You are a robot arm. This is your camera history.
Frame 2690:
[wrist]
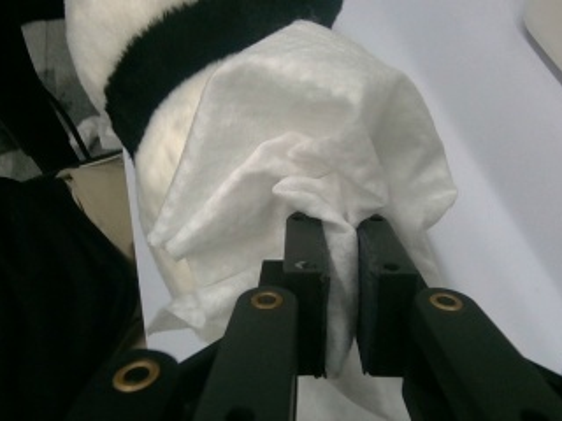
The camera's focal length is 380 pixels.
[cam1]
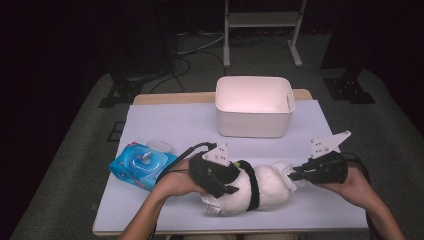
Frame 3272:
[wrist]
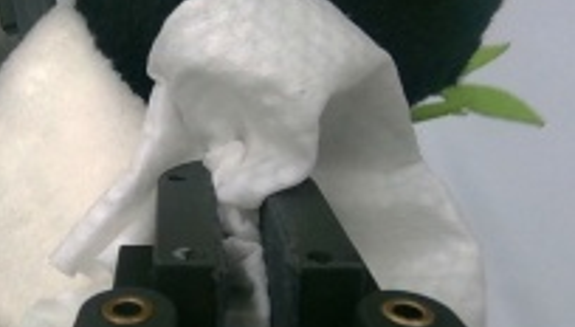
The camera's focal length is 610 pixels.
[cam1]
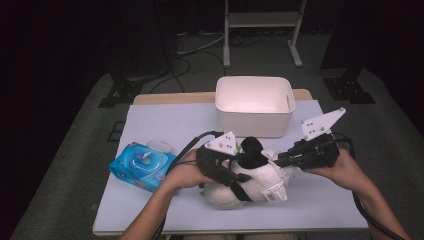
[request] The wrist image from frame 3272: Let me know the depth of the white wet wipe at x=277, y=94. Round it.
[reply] The distance between the lens and the white wet wipe at x=277, y=94 is 4 inches.
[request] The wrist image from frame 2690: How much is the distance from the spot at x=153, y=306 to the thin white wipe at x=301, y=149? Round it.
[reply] The distance from the spot at x=153, y=306 to the thin white wipe at x=301, y=149 is 7 inches.
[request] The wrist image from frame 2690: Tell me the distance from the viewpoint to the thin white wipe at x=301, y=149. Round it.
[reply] Judging by eye, the thin white wipe at x=301, y=149 is 4 inches from the camera.
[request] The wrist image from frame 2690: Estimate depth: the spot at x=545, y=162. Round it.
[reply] The spot at x=545, y=162 lies at roughly 9 inches from the camera.
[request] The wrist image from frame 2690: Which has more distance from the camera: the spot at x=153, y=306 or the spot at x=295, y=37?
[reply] As for the spot at x=295, y=37 and the spot at x=153, y=306, the farther away is the spot at x=153, y=306.
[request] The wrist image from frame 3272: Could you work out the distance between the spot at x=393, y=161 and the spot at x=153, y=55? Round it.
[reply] The 3D distance between the spot at x=393, y=161 and the spot at x=153, y=55 comes to 2 inches.
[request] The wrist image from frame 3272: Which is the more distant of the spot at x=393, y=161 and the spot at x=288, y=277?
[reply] From the camera's viewpoint, the farther of the spot at x=393, y=161 and the spot at x=288, y=277 is the spot at x=393, y=161.
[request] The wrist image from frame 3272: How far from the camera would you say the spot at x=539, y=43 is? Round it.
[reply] Looking through the camera, the spot at x=539, y=43 is about 16 inches away.
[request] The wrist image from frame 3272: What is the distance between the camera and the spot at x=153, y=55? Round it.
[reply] The distance between the lens and the spot at x=153, y=55 is 4 inches.
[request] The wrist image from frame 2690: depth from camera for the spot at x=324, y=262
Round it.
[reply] Looking through the camera, the spot at x=324, y=262 is about 3 inches away.
